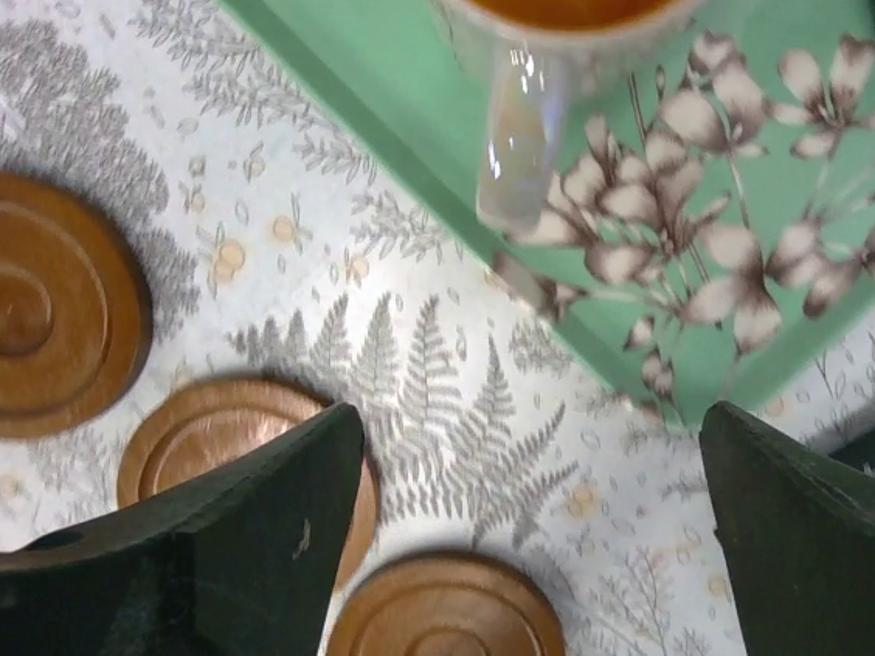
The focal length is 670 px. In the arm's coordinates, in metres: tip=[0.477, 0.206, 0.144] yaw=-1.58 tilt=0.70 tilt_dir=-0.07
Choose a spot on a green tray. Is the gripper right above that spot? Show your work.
Green tray: pixel (329, 6)
Spot straight below the gripper: (521, 318)
Gap right in the image ≈ -0.071 m
Gap up in the image ≈ 0.122 m
Image right, in the arm's axes = (cos(yaw), sin(yaw)) = (cos(-1.58), sin(-1.58)) = (-0.009, -1.000)
Image up, in the arm's axes = (-sin(yaw), cos(yaw)) = (1.000, -0.009)
Move = gap right × image right + gap up × image up = -0.071 × (-0.009, -1.000) + 0.122 × (1.000, -0.009) = (0.123, 0.070) m
New position = tip + move = (0.477, 0.206) + (0.123, 0.070) = (0.600, 0.276) m
Length of the move = √(0.123² + 0.070²) = 0.142 m
Lined up (within 0.02 m)? 0.142 ≥ 0.02, so no
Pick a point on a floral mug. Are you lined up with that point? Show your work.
Floral mug: pixel (549, 69)
Spot straight below the gripper: (521, 318)
Gap right in the image ≈ 0.006 m
Gap up in the image ≈ 0.077 m
Image right, in the arm's axes = (cos(yaw), sin(yaw)) = (cos(-1.58), sin(-1.58)) = (-0.009, -1.000)
Image up, in the arm's axes = (-sin(yaw), cos(yaw)) = (1.000, -0.009)
Move = gap right × image right + gap up × image up = 0.006 × (-0.009, -1.000) + 0.077 × (1.000, -0.009) = (0.077, -0.007) m
New position = tip + move = (0.477, 0.206) + (0.077, -0.007) = (0.554, 0.199) m
Length of the move = √(0.077² + (-0.007)²) = 0.077 m
Lined up (within 0.02 m)? 0.077 ≥ 0.02, so no
